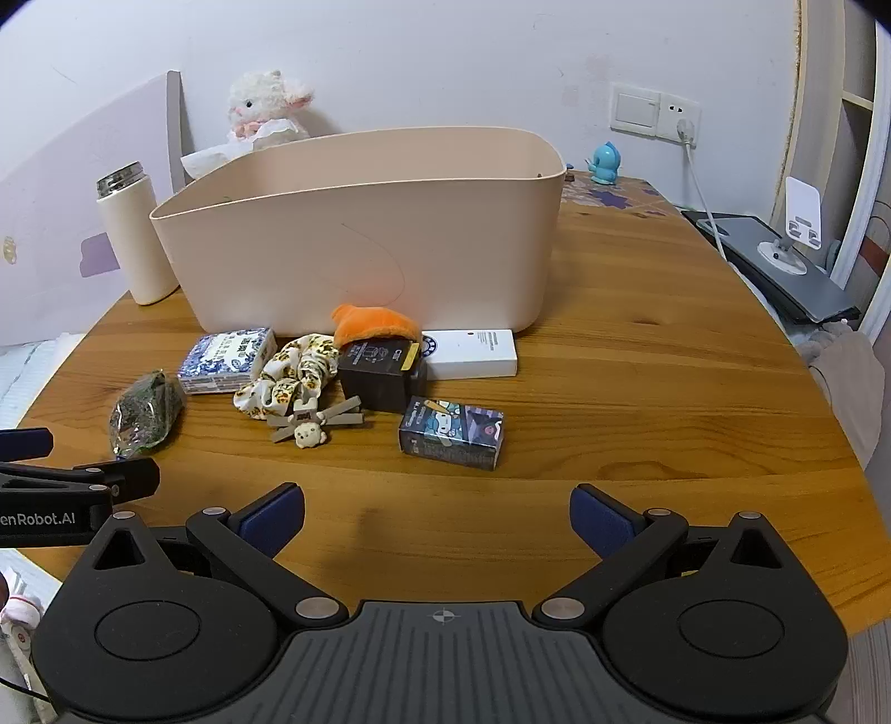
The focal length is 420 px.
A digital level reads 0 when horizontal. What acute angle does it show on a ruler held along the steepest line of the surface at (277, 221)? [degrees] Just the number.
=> 85
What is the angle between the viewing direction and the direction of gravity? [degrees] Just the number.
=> 49
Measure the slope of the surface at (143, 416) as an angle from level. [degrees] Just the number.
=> 35
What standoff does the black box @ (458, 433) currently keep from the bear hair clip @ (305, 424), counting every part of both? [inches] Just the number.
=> 1.0
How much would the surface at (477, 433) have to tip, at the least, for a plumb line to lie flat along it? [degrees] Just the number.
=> 87
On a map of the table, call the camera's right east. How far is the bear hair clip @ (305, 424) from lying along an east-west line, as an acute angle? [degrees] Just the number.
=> 12
